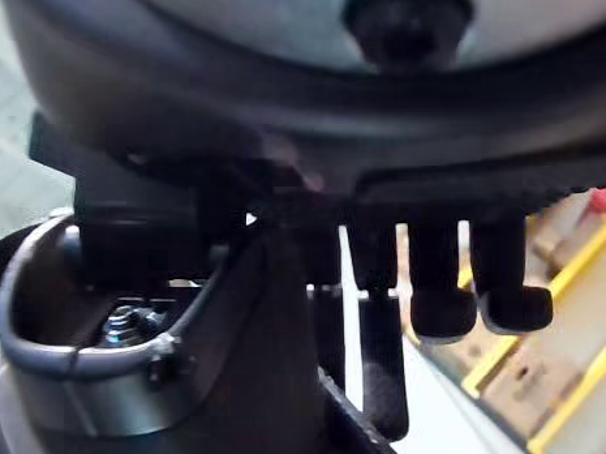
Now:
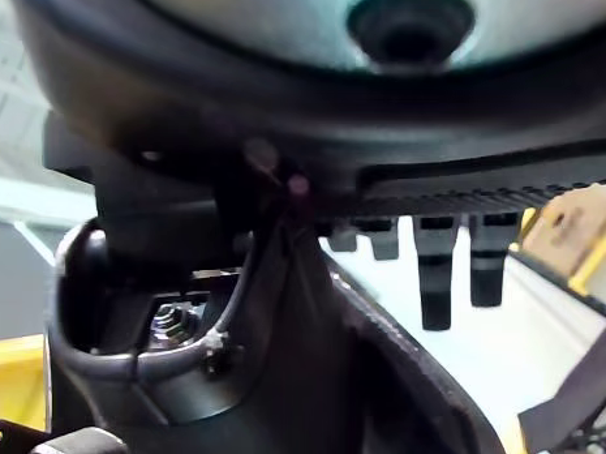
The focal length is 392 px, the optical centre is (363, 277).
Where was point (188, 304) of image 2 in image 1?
moved
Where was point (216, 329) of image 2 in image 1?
moved
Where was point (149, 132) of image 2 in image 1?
on the gripper
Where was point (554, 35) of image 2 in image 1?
on the gripper
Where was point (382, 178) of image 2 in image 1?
on the gripper
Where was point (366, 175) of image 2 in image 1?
on the gripper
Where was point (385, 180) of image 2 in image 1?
on the gripper
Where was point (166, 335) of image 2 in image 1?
moved
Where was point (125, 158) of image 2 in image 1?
on the gripper
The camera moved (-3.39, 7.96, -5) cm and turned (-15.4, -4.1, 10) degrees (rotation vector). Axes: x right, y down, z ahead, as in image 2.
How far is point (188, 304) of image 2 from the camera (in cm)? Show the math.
In image 1: it moved, so can't triangulate
Depth: about 7.2 cm
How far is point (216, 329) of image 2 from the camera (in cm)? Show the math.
In image 1: it moved, so can't triangulate
Depth: about 6.3 cm
